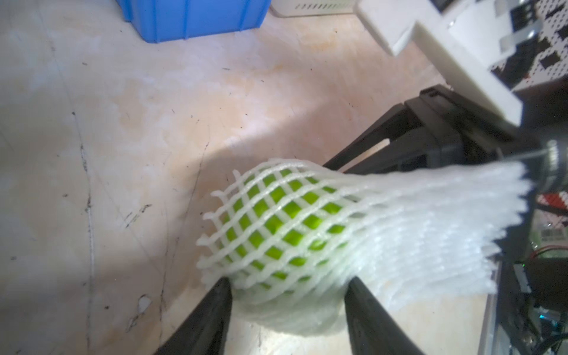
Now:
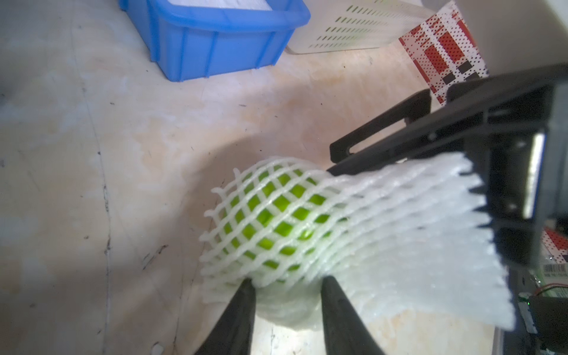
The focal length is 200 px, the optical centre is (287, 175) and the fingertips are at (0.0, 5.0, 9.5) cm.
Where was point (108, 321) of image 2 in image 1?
[92, 274]
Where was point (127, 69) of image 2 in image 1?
[99, 28]
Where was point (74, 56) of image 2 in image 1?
[40, 13]
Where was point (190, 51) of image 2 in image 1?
[166, 10]
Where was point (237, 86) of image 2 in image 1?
[220, 49]
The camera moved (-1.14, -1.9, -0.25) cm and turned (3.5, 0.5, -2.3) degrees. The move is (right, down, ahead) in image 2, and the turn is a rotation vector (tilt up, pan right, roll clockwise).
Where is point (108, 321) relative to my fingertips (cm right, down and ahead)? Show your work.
Match in image 1: (92, 274)
Lens distortion: small
Corrected for the turn = (92, 274) rotated by (-3.5, -0.5, 2.3) degrees = (78, 282)
Disparity in y = 282 - 321 = -39 px
Pixels from centre = 282 - 175 = 107 px
Depth = (focal length * move down - pixels from centre * move ahead) / disparity = (200 * (-1.9) - 107 * (-0.25)) / (-39) = (-380 - (-26.75)) / (-39) = -353.25 / (-39) = 9.1 cm
Right of the camera ≈ -8.1 cm
Down from the camera ≈ 6.2 cm
Offset = (right, down, depth) - fingertips = (-8.1, 6.2, 9.1) - (0.0, 5.0, 9.5) = (-8.1, 1.2, -0.4) cm
Is that point where the fingertips would close? no
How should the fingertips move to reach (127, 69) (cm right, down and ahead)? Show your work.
Match in image 1: (99, 28)
Lens distortion: small
Corrected for the turn = (99, 28) rotated by (-3.5, -0.5, 2.3) degrees = (109, 38)
Disparity in y = 38 - 69 = -31 px
Pixels from centre = 38 - 175 = -137 px
Depth = (focal length * move down - pixels from centre * move ahead) / disparity = (200 * (-1.9) - (-137) * (-0.25)) / (-31) = (-380 - 34.25) / (-31) = -414.25 / (-31) = 13.4 cm
Right of the camera ≈ -10.7 cm
Down from the camera ≈ -6.7 cm
Offset = (right, down, depth) - fingertips = (-10.7, -6.7, 13.4) - (0.0, 5.0, 9.5) = (-10.7, -11.7, 3.9) cm
Is that point where the fingertips would close? no
